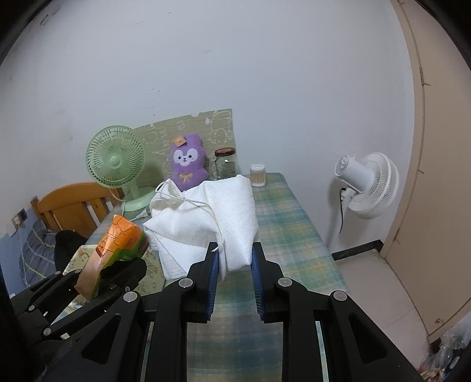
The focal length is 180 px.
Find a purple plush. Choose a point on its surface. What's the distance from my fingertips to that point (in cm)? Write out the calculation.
Where the fingertips would meet: at (235, 252), depth ≈ 12.9 cm
Purple plush: at (187, 158), depth ≈ 61.7 cm
Ahead = object depth - fingertip depth = 61.7 - 12.9 = 48.8 cm
Right of the fingertips ≈ -16.7 cm
Down from the fingertips ≈ -19.3 cm
Total distance = sqrt(ahead^2 + right^2 + down^2) = sqrt(48.8^2 + (-16.7)^2 + (-19.3)^2) = 55.1 cm
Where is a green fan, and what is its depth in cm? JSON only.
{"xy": [115, 155], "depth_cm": 46.3}
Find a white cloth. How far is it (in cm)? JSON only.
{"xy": [218, 210], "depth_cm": 12.0}
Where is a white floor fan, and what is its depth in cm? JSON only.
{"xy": [371, 178], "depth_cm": 54.8}
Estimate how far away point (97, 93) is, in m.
0.506
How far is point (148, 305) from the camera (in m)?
0.066
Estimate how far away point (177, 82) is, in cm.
54.3
